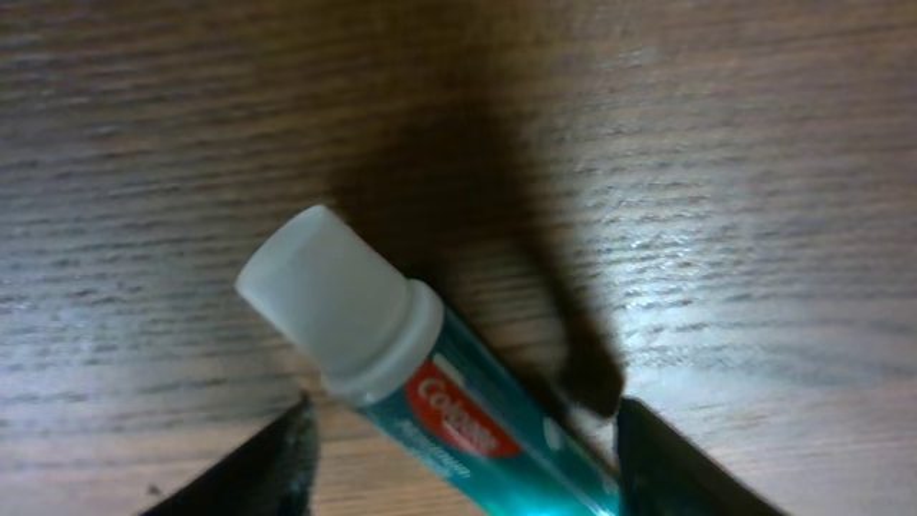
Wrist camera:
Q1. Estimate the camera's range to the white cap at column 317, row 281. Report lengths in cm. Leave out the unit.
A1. 6.0

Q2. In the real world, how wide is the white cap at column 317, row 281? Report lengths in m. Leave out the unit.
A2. 0.021

